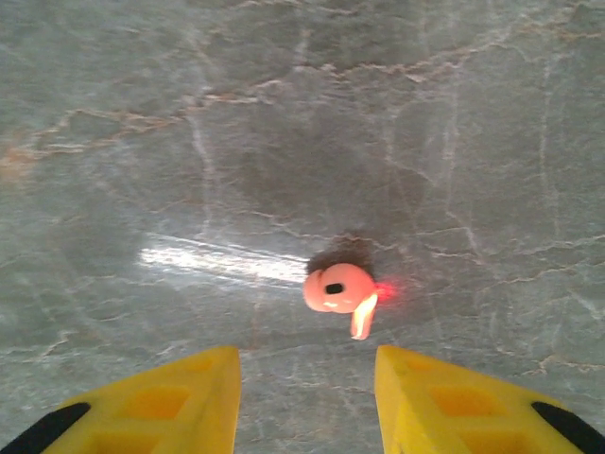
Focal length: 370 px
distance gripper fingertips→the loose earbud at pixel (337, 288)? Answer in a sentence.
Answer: The straight-line distance between the gripper tips and the loose earbud at pixel (337, 288) is 27 mm.
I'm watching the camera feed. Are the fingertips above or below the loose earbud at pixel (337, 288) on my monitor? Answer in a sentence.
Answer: In the picture, the fingertips are below the loose earbud at pixel (337, 288).
